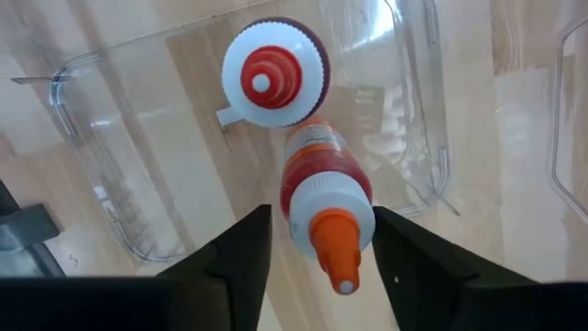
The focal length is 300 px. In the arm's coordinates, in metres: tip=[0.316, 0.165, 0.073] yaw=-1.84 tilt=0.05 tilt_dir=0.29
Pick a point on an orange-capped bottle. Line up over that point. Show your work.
Orange-capped bottle: at (325, 194)
Spot straight below the gripper: (323, 217)
Gap right in the image ≈ -0.001 m
Gap up in the image ≈ 0.016 m
Image right, in the arm's axes = (cos(yaw), sin(yaw)) = (cos(-1.84), sin(-1.84)) = (-0.266, -0.964)
Image up, in the arm's axes = (-sin(yaw), cos(yaw)) = (0.964, -0.266)
Move = gap right × image right + gap up × image up = -0.001 × (-0.266, -0.964) + 0.016 × (0.964, -0.266) = (0.016, -0.003) m
New position = tip + move = (0.316, 0.165) + (0.016, -0.003) = (0.332, 0.162) m
Distance to move = √(0.016² + (-0.003)²) = 0.016 m
Already lined up (within 0.02 m)? 0.016 < 0.02, so yes
